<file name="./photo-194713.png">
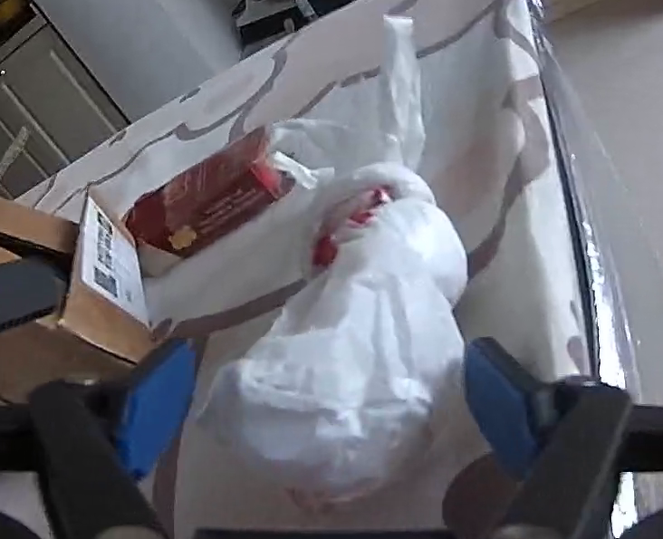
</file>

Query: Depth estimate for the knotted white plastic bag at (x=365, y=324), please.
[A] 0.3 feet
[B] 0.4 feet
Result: B
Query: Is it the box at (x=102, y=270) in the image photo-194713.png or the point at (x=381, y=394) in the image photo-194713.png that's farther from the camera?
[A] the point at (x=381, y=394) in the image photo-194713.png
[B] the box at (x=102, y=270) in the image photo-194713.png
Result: B
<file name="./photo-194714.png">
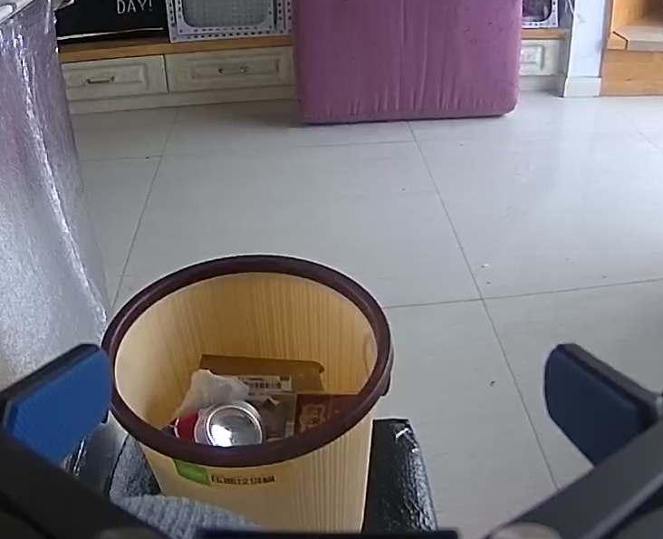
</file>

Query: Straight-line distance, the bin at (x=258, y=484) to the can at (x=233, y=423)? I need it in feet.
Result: 0.2 feet.
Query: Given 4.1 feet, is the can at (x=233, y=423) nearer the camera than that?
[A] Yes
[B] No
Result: A
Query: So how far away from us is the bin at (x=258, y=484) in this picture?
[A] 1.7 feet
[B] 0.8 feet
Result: A
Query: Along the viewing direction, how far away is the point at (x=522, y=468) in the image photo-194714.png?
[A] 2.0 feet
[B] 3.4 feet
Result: B
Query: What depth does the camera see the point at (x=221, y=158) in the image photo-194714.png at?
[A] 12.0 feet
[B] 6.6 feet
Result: B
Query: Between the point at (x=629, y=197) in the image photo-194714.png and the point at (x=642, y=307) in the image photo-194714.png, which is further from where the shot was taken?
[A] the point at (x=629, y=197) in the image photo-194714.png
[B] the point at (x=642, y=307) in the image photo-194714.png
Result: A
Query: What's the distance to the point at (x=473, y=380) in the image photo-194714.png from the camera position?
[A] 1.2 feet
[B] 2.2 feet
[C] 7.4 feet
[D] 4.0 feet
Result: D
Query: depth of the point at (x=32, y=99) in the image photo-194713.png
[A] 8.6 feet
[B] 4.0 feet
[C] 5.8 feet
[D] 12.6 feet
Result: A
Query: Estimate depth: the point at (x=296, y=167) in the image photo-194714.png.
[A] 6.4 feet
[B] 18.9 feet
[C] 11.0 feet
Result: A
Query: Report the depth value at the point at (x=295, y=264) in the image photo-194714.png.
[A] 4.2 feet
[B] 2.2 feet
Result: B
